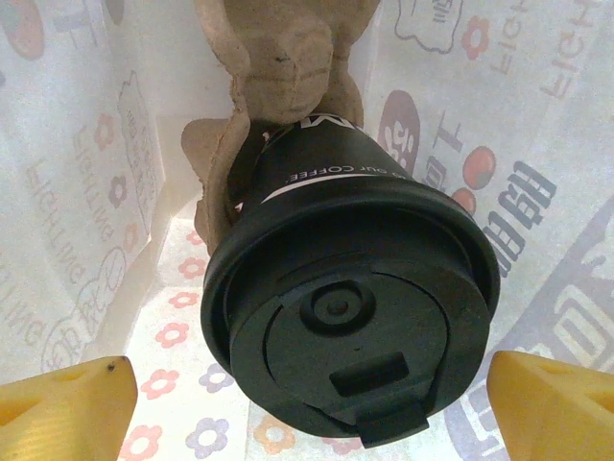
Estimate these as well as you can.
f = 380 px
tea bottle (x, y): Can't see any tea bottle
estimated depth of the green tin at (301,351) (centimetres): Not found
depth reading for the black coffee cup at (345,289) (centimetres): 9
